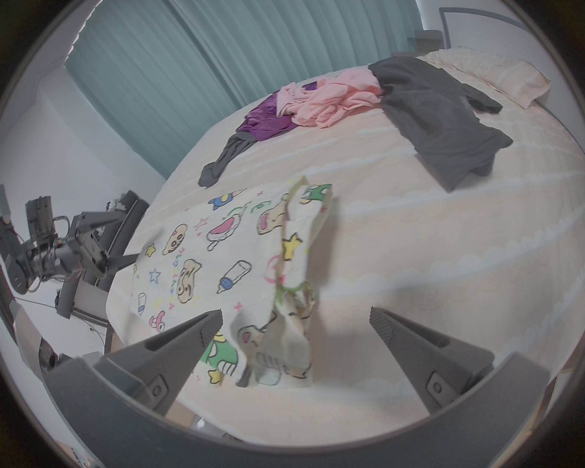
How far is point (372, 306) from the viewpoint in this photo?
93mm

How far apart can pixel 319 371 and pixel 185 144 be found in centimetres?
223.0

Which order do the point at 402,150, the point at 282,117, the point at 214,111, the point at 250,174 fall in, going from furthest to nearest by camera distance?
the point at 214,111 → the point at 282,117 → the point at 250,174 → the point at 402,150

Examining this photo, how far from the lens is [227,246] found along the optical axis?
0.137m

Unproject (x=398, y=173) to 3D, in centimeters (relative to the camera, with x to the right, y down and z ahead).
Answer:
(12.1, -6.8, 15.1)

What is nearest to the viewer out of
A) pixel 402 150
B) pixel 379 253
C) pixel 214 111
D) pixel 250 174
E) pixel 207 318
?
pixel 207 318

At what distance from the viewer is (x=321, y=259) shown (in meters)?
0.140

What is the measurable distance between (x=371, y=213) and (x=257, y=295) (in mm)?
124

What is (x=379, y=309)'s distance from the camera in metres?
0.083

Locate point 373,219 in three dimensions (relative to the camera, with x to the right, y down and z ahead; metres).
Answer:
(0.076, -0.014, 0.138)

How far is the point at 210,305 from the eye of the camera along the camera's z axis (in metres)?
0.113

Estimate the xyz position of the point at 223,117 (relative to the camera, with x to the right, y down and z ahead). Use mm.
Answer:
(-684, -1162, 1266)

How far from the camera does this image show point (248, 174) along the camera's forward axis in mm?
284

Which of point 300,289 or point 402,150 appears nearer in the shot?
point 300,289

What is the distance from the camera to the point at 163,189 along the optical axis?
0.624 meters

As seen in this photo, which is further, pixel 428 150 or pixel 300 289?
pixel 428 150

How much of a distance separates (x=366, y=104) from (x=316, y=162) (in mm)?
181

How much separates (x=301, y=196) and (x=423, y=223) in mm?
111

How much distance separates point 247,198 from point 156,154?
2392mm

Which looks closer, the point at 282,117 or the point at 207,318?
the point at 207,318

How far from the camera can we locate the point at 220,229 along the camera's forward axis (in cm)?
15.4

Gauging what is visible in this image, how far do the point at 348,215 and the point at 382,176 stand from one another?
0.215 feet

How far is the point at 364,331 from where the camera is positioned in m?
0.096
